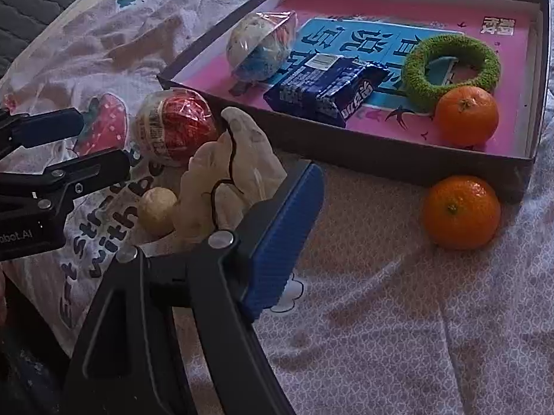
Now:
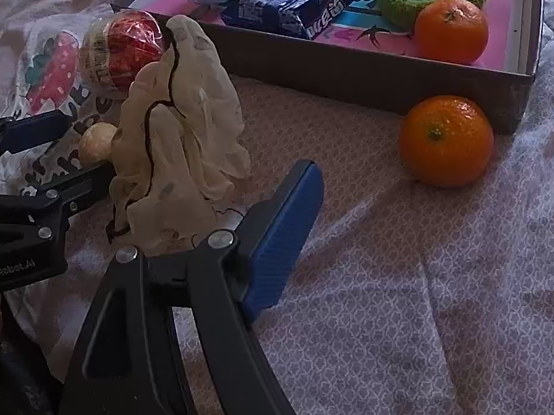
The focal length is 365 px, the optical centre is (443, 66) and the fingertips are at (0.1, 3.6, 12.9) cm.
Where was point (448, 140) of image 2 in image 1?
[461, 214]
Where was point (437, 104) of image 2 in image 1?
[452, 185]
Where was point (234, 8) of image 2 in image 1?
[275, 92]
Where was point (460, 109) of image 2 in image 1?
[471, 189]
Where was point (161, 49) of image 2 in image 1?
[213, 128]
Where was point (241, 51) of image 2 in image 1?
[285, 131]
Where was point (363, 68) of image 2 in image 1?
[391, 151]
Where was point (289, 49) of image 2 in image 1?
[326, 133]
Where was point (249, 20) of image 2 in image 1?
[289, 103]
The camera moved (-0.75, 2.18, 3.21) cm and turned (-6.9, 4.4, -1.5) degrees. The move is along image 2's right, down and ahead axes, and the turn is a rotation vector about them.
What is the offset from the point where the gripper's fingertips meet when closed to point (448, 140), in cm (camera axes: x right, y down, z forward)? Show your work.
In image 1: (461, 214)
Lens distortion: too large to triangulate
Estimated depth ≈ 13.9 cm
Right of the camera = (x - centre x) × depth / focal length = (448 - 443) × 13.9 / 365 = 0.2 cm
Down from the camera = (y - centre y) × depth / focal length = (140 - 66) × 13.9 / 365 = 2.8 cm
Offset = (right, down, depth) - fingertips = (0.2, 2.8, 13.9) - (0.1, 3.6, 12.9) = (0.1, -0.8, 1.0) cm
Would closing now pinch that exact spot? maybe
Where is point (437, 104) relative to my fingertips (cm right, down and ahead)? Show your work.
In image 1: (452, 185)
Lens distortion: too large to triangulate
Estimated depth ≈ 14.8 cm
Right of the camera = (x - centre x) × depth / focal length = (437 - 443) × 14.8 / 365 = -0.2 cm
Down from the camera = (y - centre y) × depth / focal length = (104 - 66) × 14.8 / 365 = 1.5 cm
Offset = (right, down, depth) - fingertips = (-0.2, 1.5, 14.8) - (0.1, 3.6, 12.9) = (-0.3, -2.1, 1.9) cm
Would closing now pinch that exact spot? no
